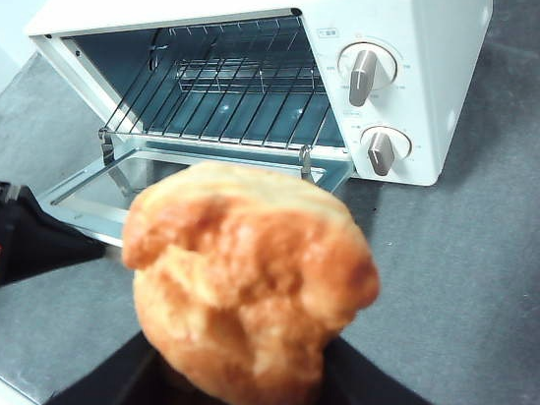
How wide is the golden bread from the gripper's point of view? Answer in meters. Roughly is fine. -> 0.05
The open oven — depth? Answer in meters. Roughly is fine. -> 0.25
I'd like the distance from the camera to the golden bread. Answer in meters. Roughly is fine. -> 0.08
